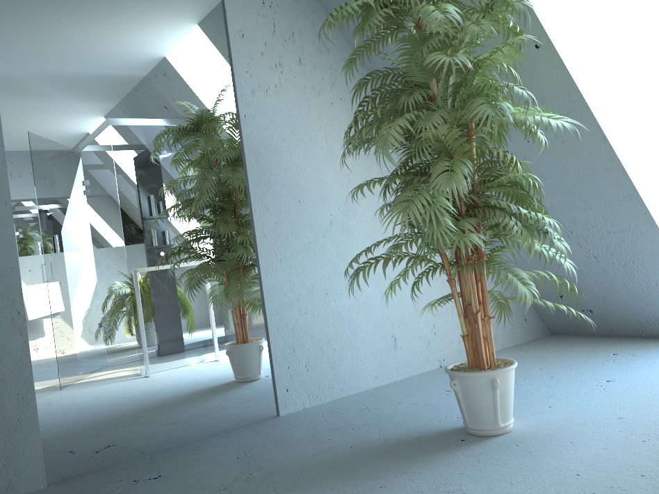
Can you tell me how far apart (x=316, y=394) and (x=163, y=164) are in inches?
55.9

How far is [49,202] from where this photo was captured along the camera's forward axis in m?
2.60

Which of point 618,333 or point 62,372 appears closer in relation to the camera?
point 62,372

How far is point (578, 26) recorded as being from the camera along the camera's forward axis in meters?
2.94

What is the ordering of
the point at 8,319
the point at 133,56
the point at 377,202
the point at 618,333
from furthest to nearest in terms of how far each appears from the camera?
the point at 618,333 → the point at 377,202 → the point at 133,56 → the point at 8,319

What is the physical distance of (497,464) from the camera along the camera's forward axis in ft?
6.90

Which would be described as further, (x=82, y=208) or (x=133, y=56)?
(x=133, y=56)

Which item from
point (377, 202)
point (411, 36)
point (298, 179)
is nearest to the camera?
point (411, 36)

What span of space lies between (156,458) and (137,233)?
997 mm

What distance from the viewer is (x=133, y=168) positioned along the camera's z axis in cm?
282

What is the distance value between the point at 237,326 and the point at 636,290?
231 centimetres

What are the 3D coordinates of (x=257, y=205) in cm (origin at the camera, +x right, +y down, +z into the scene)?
(-37, -21, 315)

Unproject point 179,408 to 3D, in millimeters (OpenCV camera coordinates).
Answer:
(-693, 749, 2852)

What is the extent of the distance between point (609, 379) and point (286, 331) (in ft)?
5.24

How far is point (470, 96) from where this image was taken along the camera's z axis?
90.0 inches

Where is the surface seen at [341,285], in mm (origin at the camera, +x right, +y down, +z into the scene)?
(67, 215, 3407)

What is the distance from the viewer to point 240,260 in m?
3.09

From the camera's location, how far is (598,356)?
349 centimetres

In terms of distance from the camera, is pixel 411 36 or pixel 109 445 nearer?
pixel 411 36

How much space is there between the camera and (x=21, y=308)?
2501 mm

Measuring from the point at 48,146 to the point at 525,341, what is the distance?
3.20 meters

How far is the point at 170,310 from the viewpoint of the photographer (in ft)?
9.40

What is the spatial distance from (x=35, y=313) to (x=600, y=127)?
2.70 meters
